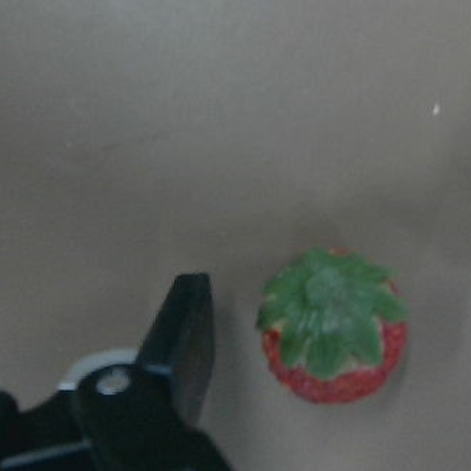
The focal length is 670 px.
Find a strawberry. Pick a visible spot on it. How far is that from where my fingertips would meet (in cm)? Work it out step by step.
Where the fingertips would meet: pixel (379, 301), depth: about 15.9 cm
Strawberry: pixel (330, 321), depth: about 13.4 cm
Forward = object depth - fingertip depth = 13.4 - 15.9 = -2.5 cm
Right of the fingertips: about -1.2 cm
Down from the fingertips: about -0.2 cm
Straight-line distance = sqrt(forward^2 + right^2 + down^2) = sqrt((-2.5)^2 + (-1.2)^2 + (-0.2)^2) = 2.8 cm
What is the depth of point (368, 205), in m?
0.16
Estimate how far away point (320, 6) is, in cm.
14.2
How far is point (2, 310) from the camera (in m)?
0.16
